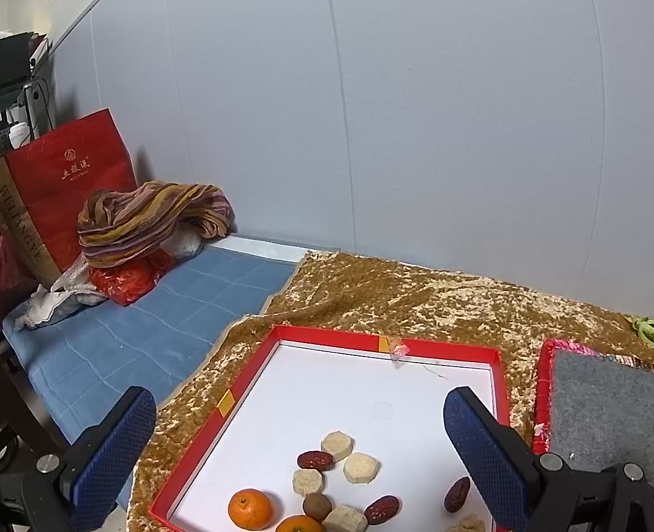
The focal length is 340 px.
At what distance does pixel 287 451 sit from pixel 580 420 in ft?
0.941

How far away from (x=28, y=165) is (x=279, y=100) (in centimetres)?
50.8

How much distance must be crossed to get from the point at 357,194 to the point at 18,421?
650mm

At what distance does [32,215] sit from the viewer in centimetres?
47.7

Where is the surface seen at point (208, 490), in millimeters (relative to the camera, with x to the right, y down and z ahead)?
(-96, 186, 230)

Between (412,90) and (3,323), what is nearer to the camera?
(412,90)

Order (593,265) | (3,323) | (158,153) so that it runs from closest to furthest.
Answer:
(593,265) < (3,323) < (158,153)

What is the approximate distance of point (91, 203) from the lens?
1.684 feet

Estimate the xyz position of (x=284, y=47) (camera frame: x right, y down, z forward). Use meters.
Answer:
(-0.062, -0.358, 0.480)

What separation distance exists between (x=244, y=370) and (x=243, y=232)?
0.424 m

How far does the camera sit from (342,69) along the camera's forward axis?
1.505ft

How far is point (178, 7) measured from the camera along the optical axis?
518 millimetres

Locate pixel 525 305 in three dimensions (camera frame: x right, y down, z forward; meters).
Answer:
(0.275, 0.050, 0.416)

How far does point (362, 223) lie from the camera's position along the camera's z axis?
562 millimetres

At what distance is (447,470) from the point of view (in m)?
0.235

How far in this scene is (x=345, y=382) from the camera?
1.122 feet

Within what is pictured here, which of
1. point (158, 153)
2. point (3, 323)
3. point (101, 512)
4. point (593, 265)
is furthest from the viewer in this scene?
point (158, 153)

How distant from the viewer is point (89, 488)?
0.054 m

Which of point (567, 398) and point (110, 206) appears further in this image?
point (110, 206)

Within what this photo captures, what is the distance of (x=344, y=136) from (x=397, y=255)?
0.208 metres

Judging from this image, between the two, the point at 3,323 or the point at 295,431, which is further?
the point at 3,323

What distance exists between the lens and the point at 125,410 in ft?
0.262

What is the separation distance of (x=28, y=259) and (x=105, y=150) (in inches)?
11.38
